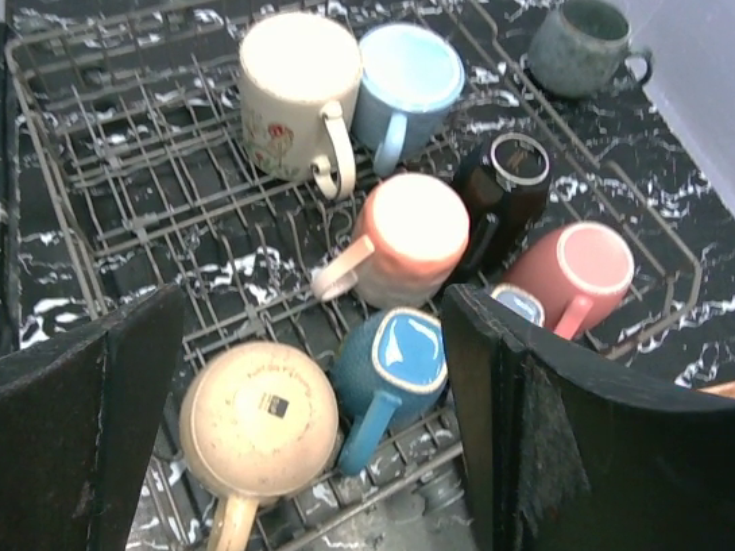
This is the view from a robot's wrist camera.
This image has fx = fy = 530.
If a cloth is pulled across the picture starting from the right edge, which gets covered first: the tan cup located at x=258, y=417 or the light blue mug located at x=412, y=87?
The light blue mug
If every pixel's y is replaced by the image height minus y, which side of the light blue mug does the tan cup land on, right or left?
Left
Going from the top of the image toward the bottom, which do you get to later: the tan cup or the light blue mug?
The tan cup
